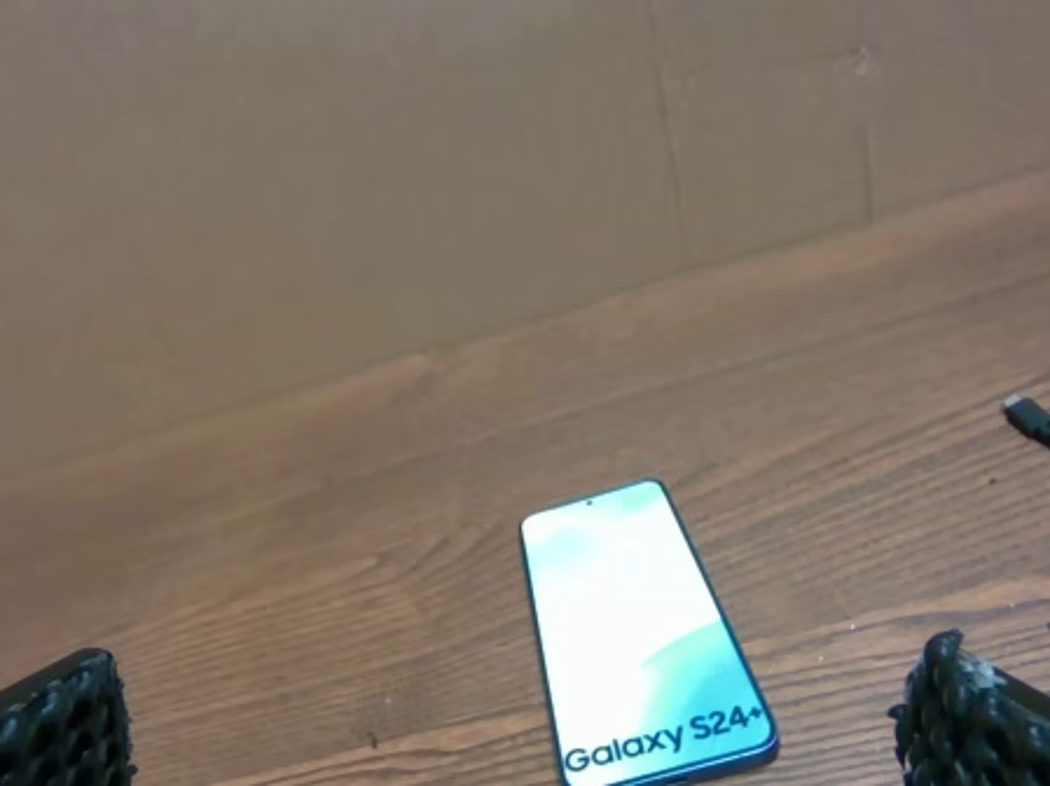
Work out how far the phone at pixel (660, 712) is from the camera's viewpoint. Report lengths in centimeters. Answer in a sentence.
From the viewpoint of this photo, the phone at pixel (660, 712) is 26.9 cm away.

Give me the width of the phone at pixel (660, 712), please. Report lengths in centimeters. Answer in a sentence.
Edge to edge, the phone at pixel (660, 712) spans 7.3 cm.

